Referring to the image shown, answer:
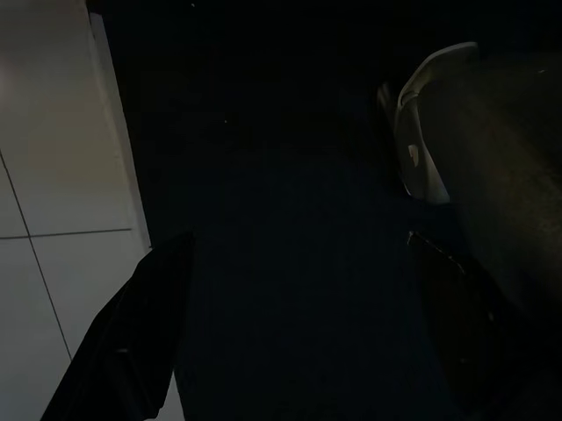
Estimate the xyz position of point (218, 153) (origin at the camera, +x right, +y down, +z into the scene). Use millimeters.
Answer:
(-102, -80, 554)

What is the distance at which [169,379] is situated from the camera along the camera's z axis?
8.2 centimetres

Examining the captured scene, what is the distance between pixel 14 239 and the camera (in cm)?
65.1

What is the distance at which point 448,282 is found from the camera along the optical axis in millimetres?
84

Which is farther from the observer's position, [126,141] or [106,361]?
[126,141]

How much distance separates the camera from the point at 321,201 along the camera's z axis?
0.561 m

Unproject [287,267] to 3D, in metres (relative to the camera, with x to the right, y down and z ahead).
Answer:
(0.005, 0.103, 0.589)

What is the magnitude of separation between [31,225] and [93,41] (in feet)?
1.137

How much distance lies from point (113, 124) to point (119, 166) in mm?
64

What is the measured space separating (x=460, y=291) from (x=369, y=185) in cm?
48.4

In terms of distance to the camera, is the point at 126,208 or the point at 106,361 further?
the point at 126,208

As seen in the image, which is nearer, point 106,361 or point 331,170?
point 106,361

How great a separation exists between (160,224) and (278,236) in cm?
19.6

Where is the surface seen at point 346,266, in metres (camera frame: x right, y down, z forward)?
(0.101, 0.099, 0.583)

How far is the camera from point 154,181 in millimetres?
571

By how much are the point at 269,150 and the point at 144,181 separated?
208 mm

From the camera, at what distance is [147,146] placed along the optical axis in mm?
559

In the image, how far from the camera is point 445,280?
8.6cm

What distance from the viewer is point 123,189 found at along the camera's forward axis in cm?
57.6

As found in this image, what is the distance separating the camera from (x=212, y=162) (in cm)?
55.7

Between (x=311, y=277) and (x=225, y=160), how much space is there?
0.236 m
